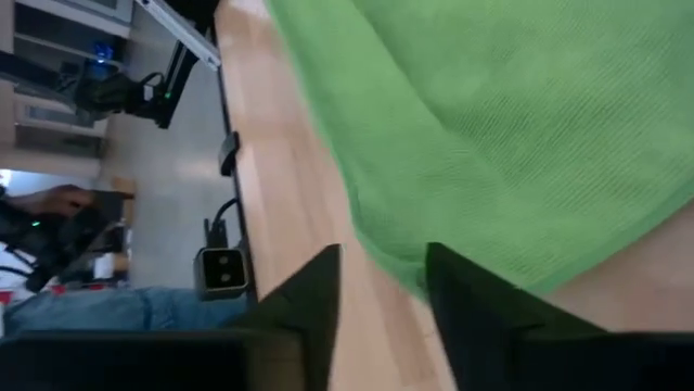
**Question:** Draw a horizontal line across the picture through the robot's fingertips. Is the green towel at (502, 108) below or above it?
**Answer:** In the picture, the green towel at (502, 108) is above the robot's fingertips.

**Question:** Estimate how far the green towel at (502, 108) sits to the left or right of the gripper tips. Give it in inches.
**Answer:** In the left-right direction, the green towel at (502, 108) is displaced from the claw by 2.5 inches right.

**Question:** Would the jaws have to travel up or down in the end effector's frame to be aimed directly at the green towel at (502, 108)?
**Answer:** In the gripper frame, pointing straight at the green towel at (502, 108) requires the gripper to move up.

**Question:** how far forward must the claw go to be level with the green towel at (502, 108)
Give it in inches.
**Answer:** The gripper's remaining advance to be level with the green towel at (502, 108) is 3.0 inches.

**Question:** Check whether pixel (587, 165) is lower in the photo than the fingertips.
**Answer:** No.

